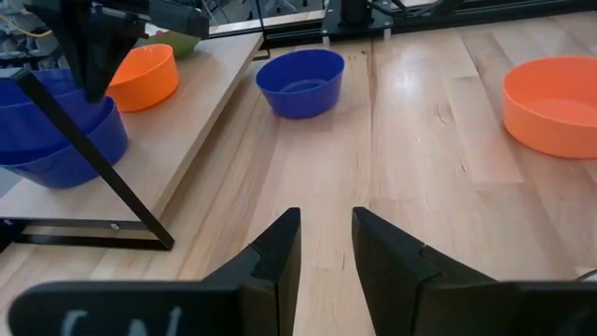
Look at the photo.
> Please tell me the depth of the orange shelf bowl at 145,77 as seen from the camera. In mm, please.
378 mm
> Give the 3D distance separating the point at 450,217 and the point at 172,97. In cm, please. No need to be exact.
37 cm
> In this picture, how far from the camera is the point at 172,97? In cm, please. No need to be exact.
41 cm
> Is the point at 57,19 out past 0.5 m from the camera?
no
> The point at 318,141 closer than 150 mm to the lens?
no
